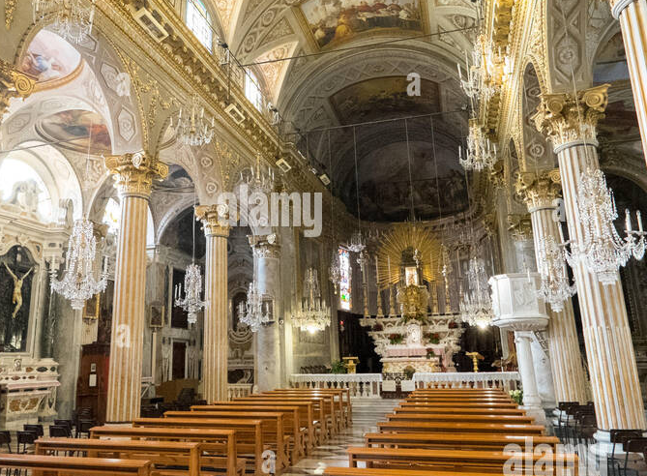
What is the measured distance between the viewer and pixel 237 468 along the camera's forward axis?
5.24 metres

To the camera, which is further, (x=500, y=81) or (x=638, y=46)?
(x=500, y=81)

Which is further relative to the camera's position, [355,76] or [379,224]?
[379,224]

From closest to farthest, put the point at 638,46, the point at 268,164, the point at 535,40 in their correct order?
1. the point at 638,46
2. the point at 535,40
3. the point at 268,164

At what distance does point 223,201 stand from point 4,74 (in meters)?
6.95

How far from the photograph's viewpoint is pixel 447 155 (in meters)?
25.3

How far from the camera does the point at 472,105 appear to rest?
621 inches

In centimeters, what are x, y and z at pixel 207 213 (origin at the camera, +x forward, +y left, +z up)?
(1285, 294, 60)

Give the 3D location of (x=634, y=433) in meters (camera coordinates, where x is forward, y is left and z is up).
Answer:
(6.05, -3.34, -2.15)

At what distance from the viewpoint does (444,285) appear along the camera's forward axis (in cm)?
2322

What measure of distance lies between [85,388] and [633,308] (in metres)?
17.0

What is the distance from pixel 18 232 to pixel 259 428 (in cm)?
1087

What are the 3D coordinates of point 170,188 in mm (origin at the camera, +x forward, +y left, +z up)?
(18249, 5491, 1743)

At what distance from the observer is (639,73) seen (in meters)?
4.78

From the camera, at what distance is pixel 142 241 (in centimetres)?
959

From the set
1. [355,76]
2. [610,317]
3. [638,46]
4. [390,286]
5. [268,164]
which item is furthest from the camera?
[390,286]

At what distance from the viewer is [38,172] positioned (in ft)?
47.2

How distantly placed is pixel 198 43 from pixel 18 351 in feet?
29.5

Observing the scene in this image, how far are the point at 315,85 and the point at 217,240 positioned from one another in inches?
320

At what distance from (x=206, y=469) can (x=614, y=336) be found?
18.2ft

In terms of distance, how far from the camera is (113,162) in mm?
9654

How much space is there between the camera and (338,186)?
79.5 feet

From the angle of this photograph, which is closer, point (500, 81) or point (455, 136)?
point (500, 81)
